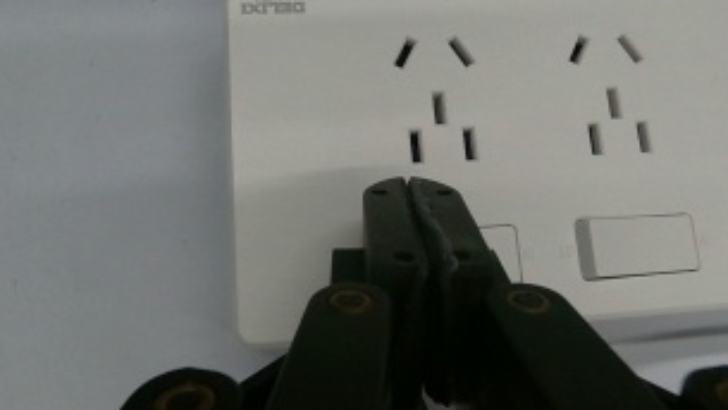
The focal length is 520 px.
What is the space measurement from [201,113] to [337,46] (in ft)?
0.14

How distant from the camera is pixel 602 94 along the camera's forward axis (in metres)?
0.12

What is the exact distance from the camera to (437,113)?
0.12m

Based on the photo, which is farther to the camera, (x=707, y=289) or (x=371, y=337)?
(x=707, y=289)

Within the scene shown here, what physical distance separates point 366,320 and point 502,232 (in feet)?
0.19

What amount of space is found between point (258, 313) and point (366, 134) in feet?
0.15

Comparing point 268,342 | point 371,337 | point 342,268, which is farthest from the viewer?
point 268,342

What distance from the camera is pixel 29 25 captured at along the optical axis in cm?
14.0

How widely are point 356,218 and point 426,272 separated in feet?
0.13

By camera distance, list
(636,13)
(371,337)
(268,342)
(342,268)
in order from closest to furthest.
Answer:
(371,337) < (342,268) < (268,342) < (636,13)

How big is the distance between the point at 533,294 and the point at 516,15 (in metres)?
0.08

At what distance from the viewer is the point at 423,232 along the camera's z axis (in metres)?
0.09

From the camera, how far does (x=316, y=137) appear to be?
116 millimetres

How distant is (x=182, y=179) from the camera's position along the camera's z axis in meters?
0.14

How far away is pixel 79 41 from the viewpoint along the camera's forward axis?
5.54 inches

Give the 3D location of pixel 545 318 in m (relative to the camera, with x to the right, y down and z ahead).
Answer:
(0.025, 0.015, 0.069)

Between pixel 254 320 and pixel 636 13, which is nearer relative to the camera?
pixel 254 320

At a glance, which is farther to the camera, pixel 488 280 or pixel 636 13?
pixel 636 13

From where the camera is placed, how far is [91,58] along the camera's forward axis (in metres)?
0.14

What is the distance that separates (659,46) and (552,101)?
0.03m

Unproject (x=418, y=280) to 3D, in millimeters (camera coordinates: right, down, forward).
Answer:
(8, 11, 76)

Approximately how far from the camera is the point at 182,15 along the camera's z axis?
0.476ft

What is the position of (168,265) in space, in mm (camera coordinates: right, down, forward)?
(-49, 16, 131)
